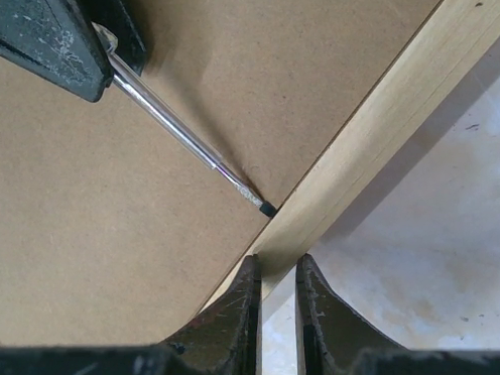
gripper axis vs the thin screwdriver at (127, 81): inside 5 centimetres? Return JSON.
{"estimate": false}
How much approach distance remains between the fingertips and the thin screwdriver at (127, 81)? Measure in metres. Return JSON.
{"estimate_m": 0.026}
